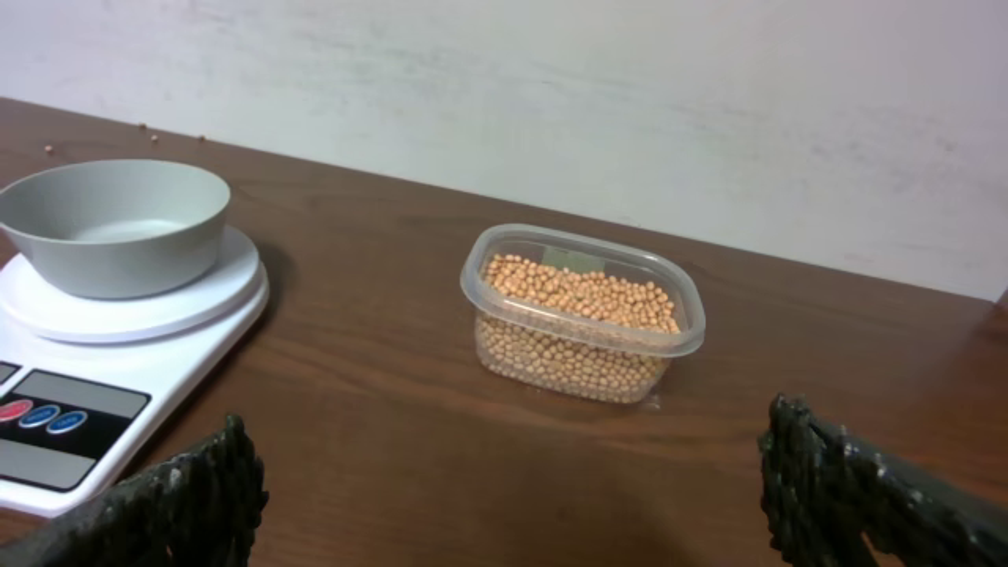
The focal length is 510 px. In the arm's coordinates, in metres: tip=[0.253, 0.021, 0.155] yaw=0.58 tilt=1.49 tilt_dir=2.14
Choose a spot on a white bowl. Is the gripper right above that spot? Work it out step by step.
White bowl: at (115, 224)
Spot straight below the gripper: below the picture
Error right in the picture ≈ -0.256 m
Error up in the picture ≈ 0.257 m
Picture right, in the arm's axes = (cos(yaw), sin(yaw)) = (cos(0.58), sin(0.58)) = (0.836, 0.548)
Picture up, in the arm's axes = (-sin(yaw), cos(yaw)) = (-0.548, 0.836)
Move = error right * picture right + error up * picture up = -0.256 * (0.836, 0.548) + 0.257 * (-0.548, 0.836) = (-0.355, 0.075) m
Goal = tip + move = (0.253, 0.021) + (-0.355, 0.075) = (-0.102, 0.096) m
Distance to move = sqrt((-0.355)^2 + 0.075^2) = 0.363 m
Lined up (within 0.02 m)? 0.363 >= 0.02, so no
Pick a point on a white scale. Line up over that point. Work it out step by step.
White scale: at (63, 399)
Spot straight below the gripper: below the picture
Error right in the picture ≈ -0.203 m
Error up in the picture ≈ 0.127 m
Picture right, in the arm's axes = (cos(yaw), sin(yaw)) = (cos(0.58), sin(0.58)) = (0.836, 0.548)
Picture up, in the arm's axes = (-sin(yaw), cos(yaw)) = (-0.548, 0.836)
Move = error right * picture right + error up * picture up = -0.203 * (0.836, 0.548) + 0.127 * (-0.548, 0.836) = (-0.239, -0.005) m
Goal = tip + move = (0.253, 0.021) + (-0.239, -0.005) = (0.014, 0.016) m
Distance to move = sqrt((-0.239)^2 + (-0.005)^2) = 0.239 m
Lined up before moving (within 0.02 m)? 0.239 >= 0.02, so no
